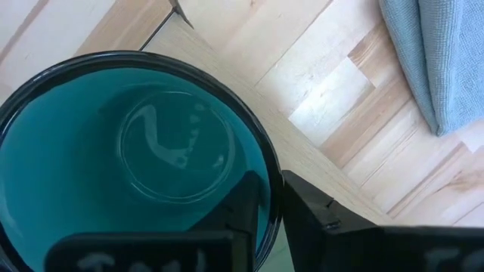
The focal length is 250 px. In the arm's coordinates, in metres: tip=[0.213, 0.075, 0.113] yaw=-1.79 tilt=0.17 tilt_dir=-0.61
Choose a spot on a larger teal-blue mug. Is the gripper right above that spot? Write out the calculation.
Larger teal-blue mug: pixel (114, 174)
Where the gripper would land: (266, 179)
Gap right in the image ≈ -0.086 m
Gap up in the image ≈ -0.012 m (measured in the arm's xy plane; from this camera angle, the point appears above the landing spot)
Image right, in the arm's axes = (cos(yaw), sin(yaw)) = (cos(-1.79), sin(-1.79)) = (-0.217, -0.976)
Image up, in the arm's axes = (-sin(yaw), cos(yaw)) = (0.976, -0.217)
Move = gap right · image right + gap up · image up = -0.086 · (-0.217, -0.976) + (-0.012) · (0.976, -0.217) = (0.007, 0.087) m
Goal = tip + move = (0.213, 0.075) + (0.007, 0.087) = (0.220, 0.162) m
Distance to move = √(0.007² + 0.087²) = 0.087 m
Lined up (within 0.02 m)? 0.087 ≥ 0.02, so no
